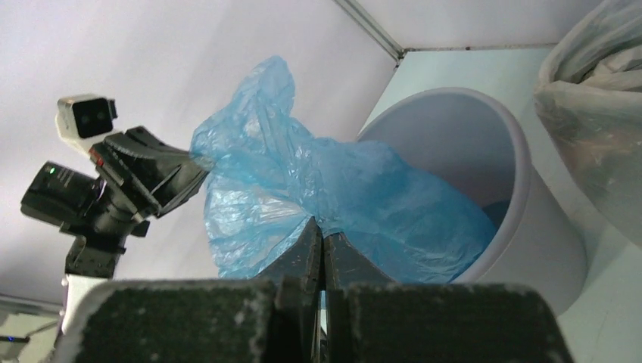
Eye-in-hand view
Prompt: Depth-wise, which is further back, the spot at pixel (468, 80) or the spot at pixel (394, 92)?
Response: I think the spot at pixel (394, 92).

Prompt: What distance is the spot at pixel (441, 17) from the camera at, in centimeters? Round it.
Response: The depth is 70 cm.

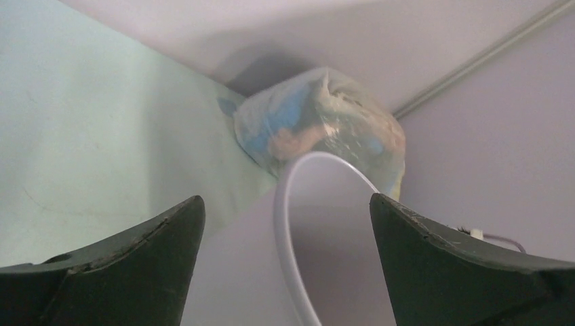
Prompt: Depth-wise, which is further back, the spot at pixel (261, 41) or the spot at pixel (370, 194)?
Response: I think the spot at pixel (261, 41).

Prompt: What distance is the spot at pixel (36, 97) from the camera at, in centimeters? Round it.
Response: The depth is 40 cm.

